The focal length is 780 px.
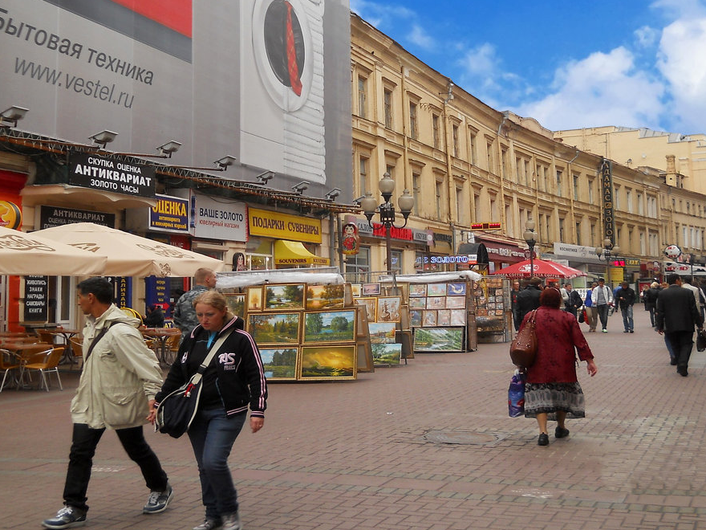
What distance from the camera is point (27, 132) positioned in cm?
1584

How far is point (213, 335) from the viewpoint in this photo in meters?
4.97

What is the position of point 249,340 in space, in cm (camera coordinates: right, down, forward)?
(-65, 47, 490)

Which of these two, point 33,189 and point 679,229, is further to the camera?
point 679,229

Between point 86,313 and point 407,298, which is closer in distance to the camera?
point 86,313

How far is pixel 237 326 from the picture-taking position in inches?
197

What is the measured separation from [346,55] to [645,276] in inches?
1665

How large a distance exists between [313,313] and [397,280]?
24.4 ft

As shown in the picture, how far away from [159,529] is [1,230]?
7682mm

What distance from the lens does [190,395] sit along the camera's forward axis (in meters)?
4.81

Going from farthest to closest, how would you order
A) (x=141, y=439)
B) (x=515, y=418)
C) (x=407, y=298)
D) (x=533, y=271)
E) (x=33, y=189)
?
(x=533, y=271) > (x=407, y=298) > (x=33, y=189) > (x=515, y=418) > (x=141, y=439)

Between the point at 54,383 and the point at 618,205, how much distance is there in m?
52.2

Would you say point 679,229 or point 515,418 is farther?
point 679,229

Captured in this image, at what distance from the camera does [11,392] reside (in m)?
12.5

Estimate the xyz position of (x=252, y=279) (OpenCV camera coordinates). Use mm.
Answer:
(-1894, 279, 14757)

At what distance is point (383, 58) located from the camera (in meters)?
31.5

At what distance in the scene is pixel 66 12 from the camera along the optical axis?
17.0m

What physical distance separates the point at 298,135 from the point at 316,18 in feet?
14.5

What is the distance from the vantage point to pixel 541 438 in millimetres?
7594

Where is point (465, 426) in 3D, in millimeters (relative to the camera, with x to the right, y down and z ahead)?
(1271, 1822, 8775)

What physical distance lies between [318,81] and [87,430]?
22399mm

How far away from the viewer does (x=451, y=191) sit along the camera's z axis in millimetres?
36286

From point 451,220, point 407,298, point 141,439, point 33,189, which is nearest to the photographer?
point 141,439
